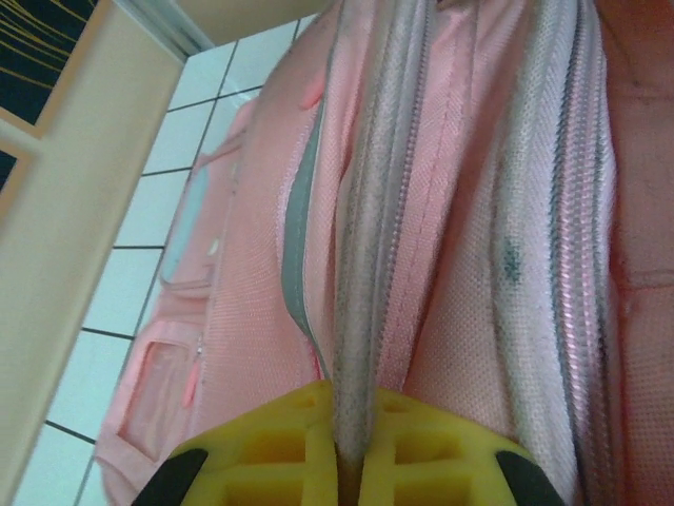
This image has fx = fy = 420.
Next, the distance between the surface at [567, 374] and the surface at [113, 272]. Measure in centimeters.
50.4

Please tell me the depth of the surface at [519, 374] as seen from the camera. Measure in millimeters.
71

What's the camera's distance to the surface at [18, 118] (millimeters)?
454

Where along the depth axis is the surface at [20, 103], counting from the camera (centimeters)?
45.5

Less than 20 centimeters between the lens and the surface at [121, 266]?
nope

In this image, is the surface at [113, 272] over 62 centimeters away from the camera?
nope

